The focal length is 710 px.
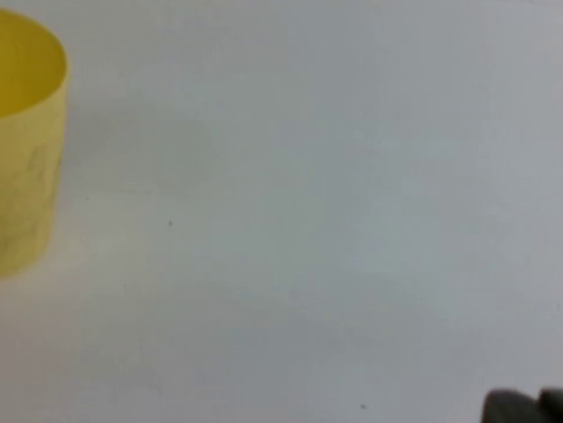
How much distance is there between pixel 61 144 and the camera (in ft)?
0.927

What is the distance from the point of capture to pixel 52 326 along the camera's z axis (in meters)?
0.283

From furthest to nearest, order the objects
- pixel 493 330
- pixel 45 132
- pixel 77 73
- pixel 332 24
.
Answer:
pixel 332 24
pixel 77 73
pixel 493 330
pixel 45 132

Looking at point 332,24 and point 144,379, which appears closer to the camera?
point 144,379

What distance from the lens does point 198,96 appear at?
42.1 centimetres

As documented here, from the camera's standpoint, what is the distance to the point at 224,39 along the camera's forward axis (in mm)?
471

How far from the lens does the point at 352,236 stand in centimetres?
35.9

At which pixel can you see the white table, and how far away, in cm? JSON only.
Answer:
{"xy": [345, 187], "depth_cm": 38.6}

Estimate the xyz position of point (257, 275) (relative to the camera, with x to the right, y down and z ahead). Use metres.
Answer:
(-0.011, 0.029, 0.326)

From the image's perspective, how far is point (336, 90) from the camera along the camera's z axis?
455 mm

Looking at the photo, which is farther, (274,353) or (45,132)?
(274,353)

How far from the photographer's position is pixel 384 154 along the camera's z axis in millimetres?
415

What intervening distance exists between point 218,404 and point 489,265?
6.45 inches

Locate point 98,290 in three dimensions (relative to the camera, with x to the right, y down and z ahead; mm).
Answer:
(-78, 33, 301)

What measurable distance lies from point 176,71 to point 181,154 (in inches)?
3.06

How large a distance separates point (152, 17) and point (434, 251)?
24.5cm

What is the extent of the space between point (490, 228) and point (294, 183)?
0.106 m

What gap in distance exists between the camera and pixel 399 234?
0.367m
